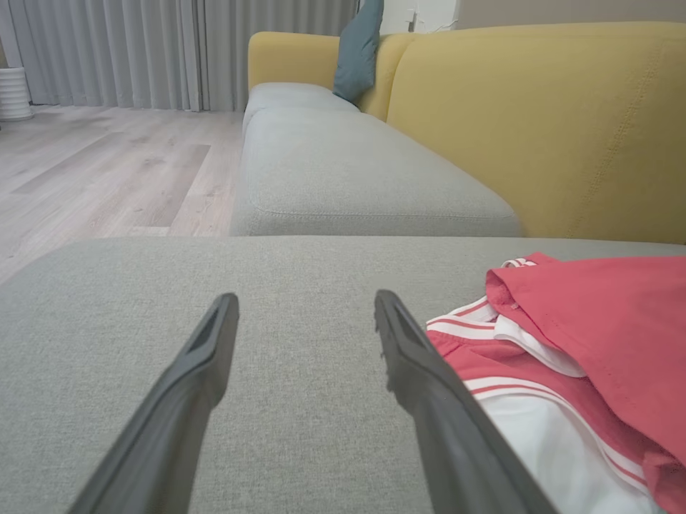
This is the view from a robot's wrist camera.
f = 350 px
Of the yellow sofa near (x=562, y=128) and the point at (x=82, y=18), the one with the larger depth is the point at (x=82, y=18).
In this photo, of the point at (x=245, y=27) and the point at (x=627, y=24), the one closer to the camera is the point at (x=627, y=24).
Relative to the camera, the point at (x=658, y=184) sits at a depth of sixty-four centimetres.
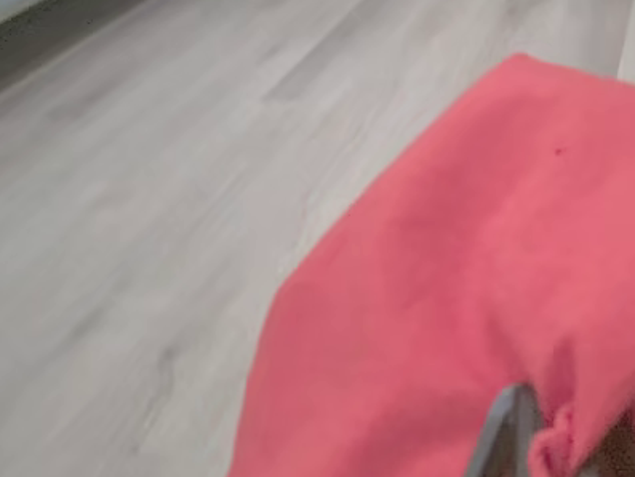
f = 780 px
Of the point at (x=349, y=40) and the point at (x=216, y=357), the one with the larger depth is the point at (x=349, y=40).
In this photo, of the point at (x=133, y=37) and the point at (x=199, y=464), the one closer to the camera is the point at (x=199, y=464).
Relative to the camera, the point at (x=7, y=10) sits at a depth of two hundred twenty centimetres.
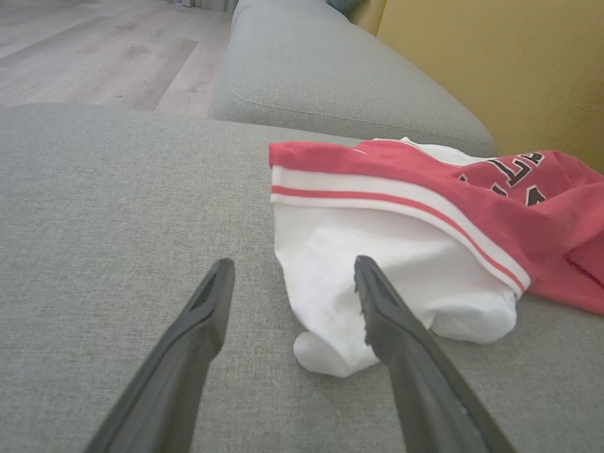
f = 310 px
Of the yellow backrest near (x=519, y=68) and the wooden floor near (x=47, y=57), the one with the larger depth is the wooden floor.
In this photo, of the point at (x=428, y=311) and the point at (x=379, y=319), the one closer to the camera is the point at (x=379, y=319).
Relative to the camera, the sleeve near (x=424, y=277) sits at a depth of fifteen centimetres.
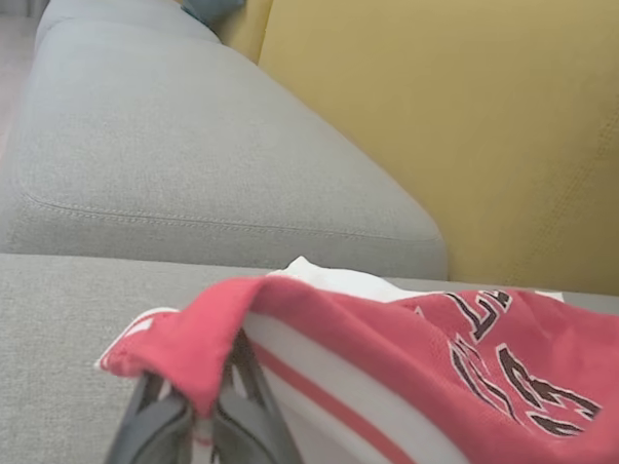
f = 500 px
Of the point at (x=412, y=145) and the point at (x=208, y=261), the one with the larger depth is the point at (x=412, y=145).
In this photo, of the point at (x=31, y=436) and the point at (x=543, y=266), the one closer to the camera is the point at (x=31, y=436).
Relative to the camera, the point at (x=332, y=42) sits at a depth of one hundred thirteen centimetres.
